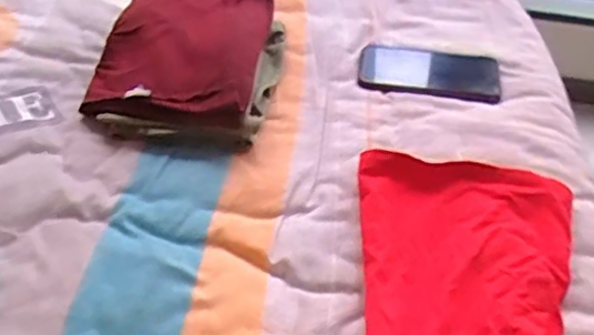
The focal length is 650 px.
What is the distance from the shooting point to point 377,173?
0.638 meters

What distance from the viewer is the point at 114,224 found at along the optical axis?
58.9 cm

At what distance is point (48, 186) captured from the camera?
0.597m

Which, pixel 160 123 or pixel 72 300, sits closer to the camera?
pixel 72 300

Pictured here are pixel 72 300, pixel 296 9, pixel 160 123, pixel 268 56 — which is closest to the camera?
pixel 72 300

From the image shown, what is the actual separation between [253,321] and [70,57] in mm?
421

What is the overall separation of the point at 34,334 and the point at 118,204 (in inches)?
5.86

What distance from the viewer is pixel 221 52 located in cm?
70.4

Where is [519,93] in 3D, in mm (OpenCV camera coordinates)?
(254, -86, 785)

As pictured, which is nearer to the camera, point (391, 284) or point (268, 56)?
point (391, 284)

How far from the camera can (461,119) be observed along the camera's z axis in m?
0.744

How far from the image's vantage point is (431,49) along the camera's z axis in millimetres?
842

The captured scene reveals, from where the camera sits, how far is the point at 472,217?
2.025 feet

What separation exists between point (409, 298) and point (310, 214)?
5.15 inches

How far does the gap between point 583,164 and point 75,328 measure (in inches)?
20.87

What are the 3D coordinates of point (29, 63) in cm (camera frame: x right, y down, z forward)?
(-32.3, -12.5, 74.5)

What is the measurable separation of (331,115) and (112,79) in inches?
9.80

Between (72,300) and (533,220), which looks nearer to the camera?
(72,300)

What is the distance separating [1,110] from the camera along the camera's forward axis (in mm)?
675

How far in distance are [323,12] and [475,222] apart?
398 millimetres

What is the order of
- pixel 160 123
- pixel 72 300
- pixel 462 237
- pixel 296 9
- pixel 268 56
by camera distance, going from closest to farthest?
pixel 72 300
pixel 462 237
pixel 160 123
pixel 268 56
pixel 296 9

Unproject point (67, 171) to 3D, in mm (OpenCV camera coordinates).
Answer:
(-230, 5, 627)

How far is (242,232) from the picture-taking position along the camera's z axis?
0.608 m
